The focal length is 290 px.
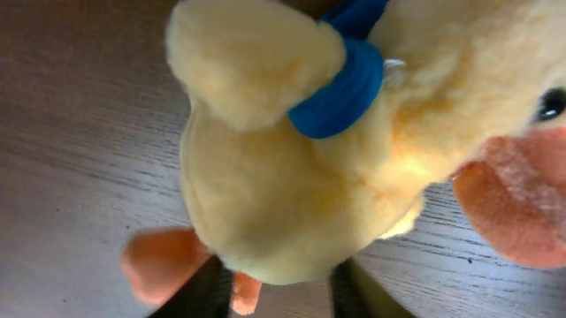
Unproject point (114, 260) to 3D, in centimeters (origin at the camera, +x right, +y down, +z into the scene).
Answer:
(-12.0, 7.1, 20.1)

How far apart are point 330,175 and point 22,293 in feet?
1.097

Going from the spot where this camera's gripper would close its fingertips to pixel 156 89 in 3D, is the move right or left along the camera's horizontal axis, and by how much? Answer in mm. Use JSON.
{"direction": "left", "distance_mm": 57}

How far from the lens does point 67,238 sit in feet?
0.668

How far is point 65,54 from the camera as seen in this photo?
13.2 centimetres

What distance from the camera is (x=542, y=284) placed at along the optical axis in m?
0.129

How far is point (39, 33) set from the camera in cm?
13.0

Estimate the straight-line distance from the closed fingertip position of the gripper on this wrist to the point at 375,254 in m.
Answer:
0.069

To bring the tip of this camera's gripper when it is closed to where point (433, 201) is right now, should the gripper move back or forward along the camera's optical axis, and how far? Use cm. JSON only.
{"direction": "forward", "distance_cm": 2.7}

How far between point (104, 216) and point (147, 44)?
0.119 metres

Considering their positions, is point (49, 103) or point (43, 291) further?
point (43, 291)

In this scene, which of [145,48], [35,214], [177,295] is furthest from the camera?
[35,214]

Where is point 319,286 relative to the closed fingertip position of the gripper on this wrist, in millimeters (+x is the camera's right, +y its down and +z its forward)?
(21, 39, 69)

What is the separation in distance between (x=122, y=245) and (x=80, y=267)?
5.9 cm

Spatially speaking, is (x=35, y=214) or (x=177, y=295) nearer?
(x=177, y=295)

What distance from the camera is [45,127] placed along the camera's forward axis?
0.157m

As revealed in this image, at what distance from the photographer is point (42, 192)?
0.606 feet

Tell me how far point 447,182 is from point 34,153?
0.222 m

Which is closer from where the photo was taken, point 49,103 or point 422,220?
point 422,220

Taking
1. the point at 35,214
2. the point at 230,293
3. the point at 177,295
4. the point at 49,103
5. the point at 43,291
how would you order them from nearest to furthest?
the point at 177,295
the point at 230,293
the point at 49,103
the point at 35,214
the point at 43,291

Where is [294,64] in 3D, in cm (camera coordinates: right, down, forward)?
(0.2, -2.3, 7.0)

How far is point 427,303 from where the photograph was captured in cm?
15.0

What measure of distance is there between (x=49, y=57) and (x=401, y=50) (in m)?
0.157

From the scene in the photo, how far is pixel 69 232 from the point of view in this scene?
19.9cm

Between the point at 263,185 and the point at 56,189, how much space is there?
0.566 feet

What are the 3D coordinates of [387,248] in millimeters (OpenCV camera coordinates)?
(51, 43, 140)

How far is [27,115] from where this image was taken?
156mm
